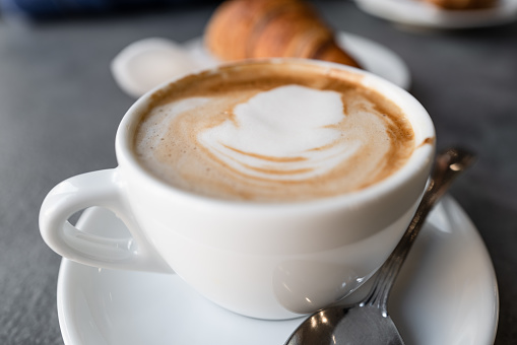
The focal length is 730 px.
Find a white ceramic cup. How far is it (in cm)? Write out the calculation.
Pixel: (244, 230)
Opposite edges: (43, 233), (411, 215)
Size in pixels = √((411 − 43)² + (233 − 215)²) = 368 px
Actual size ≈ 11.4 cm
Distance from the camera = focal length × actual size / size in pixels = 730 × 11.4 / 368 = 22.6 cm
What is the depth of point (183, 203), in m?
0.21
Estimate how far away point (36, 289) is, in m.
0.28
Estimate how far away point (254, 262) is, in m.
0.22
